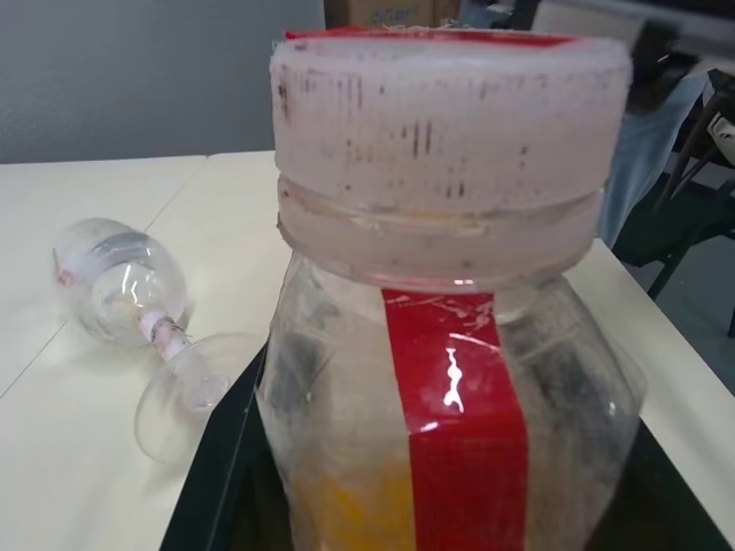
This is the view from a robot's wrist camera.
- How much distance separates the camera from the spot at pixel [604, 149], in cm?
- 6.1 centimeters.
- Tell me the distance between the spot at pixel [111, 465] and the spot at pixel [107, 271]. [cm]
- 9.9 centimeters.
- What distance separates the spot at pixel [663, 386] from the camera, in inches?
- 9.6 inches.
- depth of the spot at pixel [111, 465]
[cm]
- 21.3 centimeters.
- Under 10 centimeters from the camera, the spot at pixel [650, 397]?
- No.
